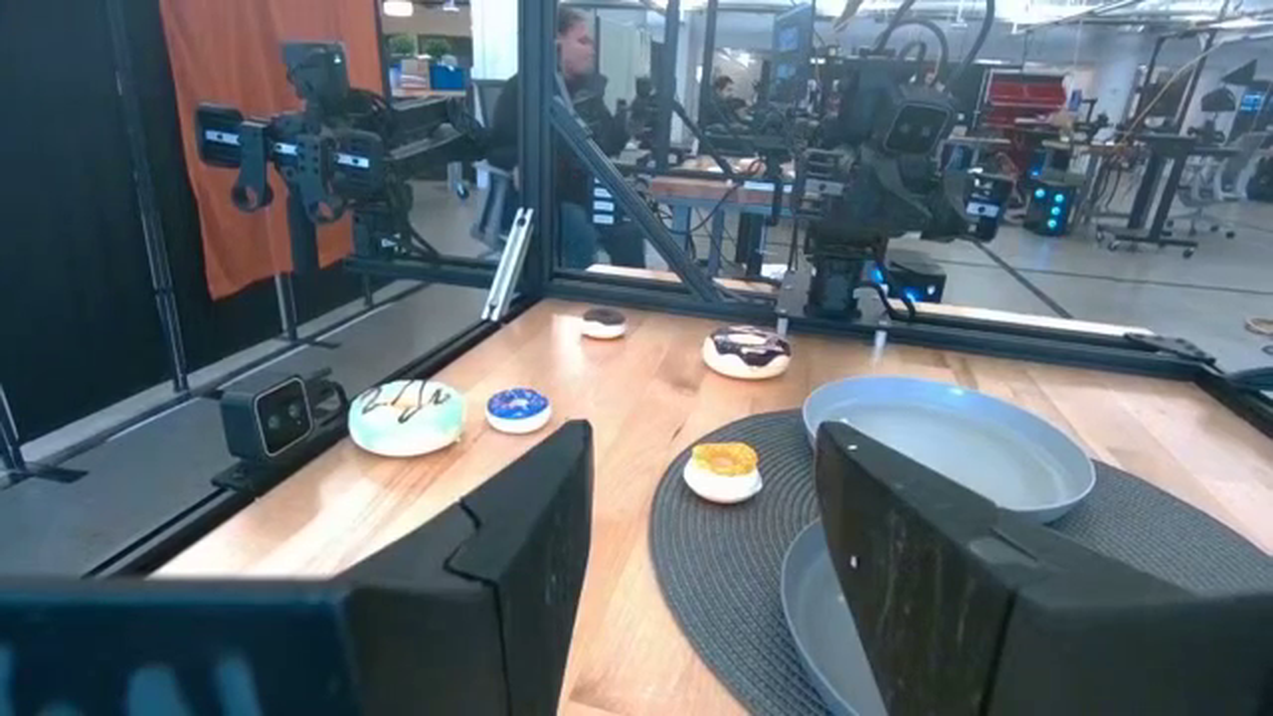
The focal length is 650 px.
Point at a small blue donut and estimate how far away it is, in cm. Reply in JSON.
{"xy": [520, 406], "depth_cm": 50.0}
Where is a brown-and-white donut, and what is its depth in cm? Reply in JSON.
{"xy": [750, 353], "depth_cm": 61.3}
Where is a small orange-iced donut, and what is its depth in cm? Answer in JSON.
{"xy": [725, 472], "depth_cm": 41.1}
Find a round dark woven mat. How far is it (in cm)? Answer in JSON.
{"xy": [1114, 537], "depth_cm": 39.4}
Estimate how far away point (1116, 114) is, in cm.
360.5
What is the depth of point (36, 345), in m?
1.636
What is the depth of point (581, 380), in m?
0.579
